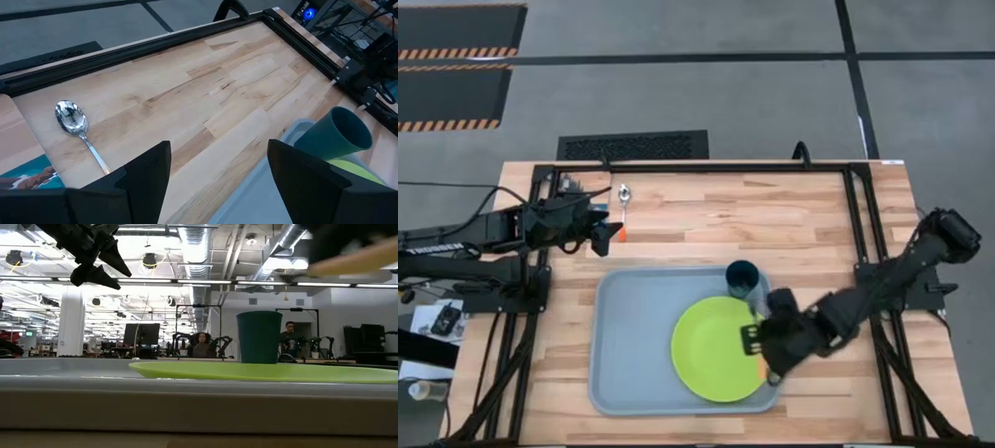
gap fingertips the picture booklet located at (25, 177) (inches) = 10.2
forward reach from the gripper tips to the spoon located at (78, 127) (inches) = 6.3
